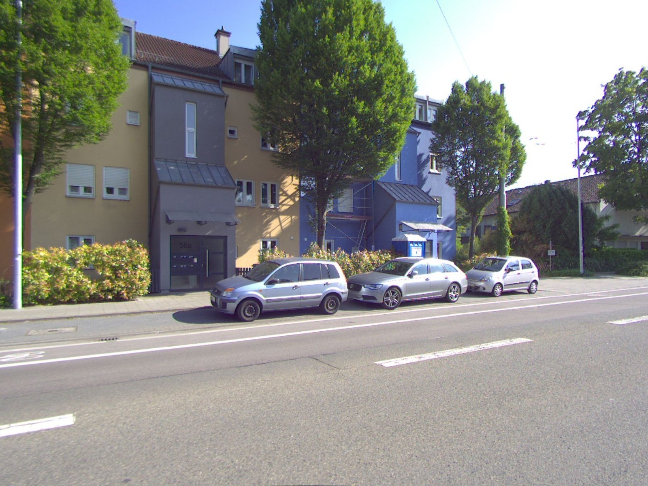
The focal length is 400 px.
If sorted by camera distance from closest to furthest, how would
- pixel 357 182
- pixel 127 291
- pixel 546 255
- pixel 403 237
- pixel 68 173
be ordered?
pixel 127 291, pixel 68 173, pixel 403 237, pixel 357 182, pixel 546 255

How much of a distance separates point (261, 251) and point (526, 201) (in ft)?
80.1

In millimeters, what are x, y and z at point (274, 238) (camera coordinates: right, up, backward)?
(-2439, 207, -19665)

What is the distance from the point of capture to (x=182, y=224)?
48.9 feet

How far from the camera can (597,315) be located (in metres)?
8.65

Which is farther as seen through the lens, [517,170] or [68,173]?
[517,170]

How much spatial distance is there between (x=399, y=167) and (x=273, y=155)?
26.6ft

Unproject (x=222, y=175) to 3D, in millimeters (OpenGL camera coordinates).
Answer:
(-4185, 2670, -16232)

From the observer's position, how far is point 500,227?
22.7m

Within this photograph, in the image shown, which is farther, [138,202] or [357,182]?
[357,182]

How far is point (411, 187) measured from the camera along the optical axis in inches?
878

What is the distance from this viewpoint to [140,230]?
54.0ft

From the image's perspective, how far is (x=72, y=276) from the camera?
38.1 feet

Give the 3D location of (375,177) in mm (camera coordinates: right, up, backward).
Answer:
(2754, 3377, -21577)

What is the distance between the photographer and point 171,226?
14.7 metres

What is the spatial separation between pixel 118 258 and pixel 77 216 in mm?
4625

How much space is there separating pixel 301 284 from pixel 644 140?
114 feet

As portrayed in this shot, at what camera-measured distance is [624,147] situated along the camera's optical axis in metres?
32.9

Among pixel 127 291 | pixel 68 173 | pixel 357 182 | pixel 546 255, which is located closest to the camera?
pixel 127 291

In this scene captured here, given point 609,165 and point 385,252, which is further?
point 609,165

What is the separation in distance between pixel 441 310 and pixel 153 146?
12.4 metres

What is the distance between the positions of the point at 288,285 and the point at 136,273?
17.5 ft

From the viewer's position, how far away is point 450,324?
26.3ft
